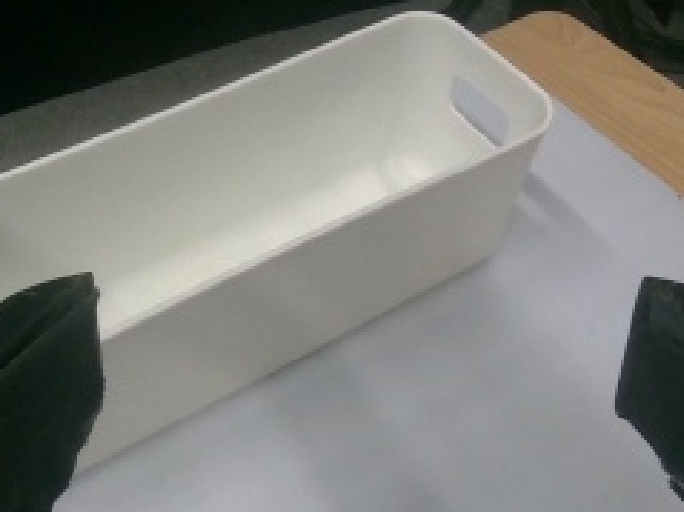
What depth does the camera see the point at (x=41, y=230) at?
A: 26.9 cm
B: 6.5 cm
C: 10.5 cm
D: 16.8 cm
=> A
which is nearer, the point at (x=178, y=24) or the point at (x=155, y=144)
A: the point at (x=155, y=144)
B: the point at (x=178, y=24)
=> A
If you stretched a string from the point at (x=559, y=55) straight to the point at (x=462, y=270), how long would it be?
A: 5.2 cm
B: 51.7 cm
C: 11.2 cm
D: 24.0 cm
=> D
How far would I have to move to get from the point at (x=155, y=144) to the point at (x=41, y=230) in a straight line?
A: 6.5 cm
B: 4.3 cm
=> A
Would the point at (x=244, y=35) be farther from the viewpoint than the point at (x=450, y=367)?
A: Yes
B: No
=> A
